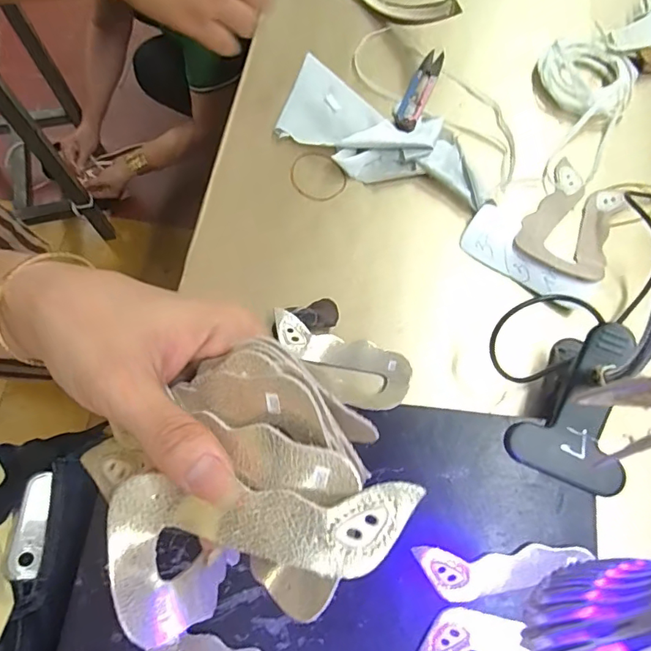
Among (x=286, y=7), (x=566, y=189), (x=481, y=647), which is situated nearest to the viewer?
(x=481, y=647)

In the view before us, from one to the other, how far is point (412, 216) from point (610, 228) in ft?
0.527

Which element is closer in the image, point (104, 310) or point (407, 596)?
point (104, 310)

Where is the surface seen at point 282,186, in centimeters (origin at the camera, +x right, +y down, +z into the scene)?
(-3.5, -11.4, 40.5)

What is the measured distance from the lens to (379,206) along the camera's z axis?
404 mm

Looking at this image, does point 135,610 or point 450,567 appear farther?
point 450,567

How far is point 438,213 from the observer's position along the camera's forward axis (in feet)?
1.306

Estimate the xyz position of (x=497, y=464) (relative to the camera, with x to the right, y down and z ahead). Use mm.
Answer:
(110, 89, 310)

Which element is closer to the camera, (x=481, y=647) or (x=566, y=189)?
(x=481, y=647)

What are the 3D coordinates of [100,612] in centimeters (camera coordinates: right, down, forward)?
(-12.9, 16.5, 28.2)

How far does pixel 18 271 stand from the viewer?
0.645ft

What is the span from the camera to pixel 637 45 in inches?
17.51

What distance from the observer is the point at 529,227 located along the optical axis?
0.388m

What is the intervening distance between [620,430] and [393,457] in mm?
147

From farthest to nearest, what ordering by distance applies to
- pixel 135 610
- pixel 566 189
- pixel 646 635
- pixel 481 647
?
pixel 566 189 → pixel 481 647 → pixel 135 610 → pixel 646 635

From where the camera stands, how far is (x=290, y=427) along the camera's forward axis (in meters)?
0.171

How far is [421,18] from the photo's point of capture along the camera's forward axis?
43.5 centimetres

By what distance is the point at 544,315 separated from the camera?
373mm

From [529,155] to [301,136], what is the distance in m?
0.195

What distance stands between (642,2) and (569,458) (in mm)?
449

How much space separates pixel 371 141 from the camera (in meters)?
0.408

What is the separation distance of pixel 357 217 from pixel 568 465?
0.775 ft

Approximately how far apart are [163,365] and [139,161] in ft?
3.297
